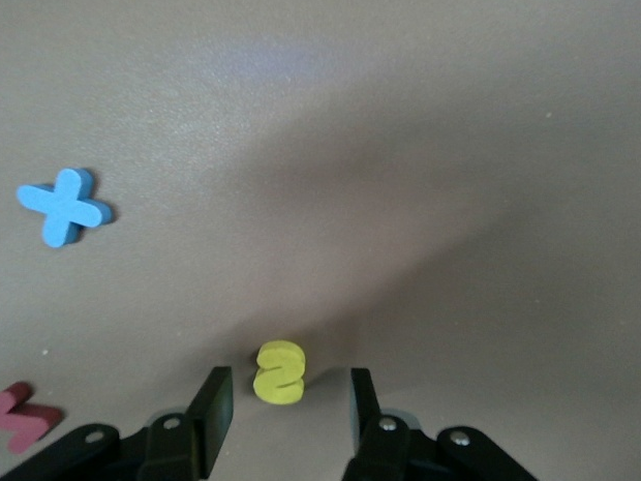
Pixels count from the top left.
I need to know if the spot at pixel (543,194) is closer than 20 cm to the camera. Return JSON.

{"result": true}

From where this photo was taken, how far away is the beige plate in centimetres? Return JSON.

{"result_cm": null}

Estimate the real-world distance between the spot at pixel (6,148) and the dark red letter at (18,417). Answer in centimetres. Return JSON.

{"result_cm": 10.7}

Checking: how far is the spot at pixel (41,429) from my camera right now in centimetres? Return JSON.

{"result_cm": 16.2}

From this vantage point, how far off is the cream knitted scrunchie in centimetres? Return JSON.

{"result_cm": null}

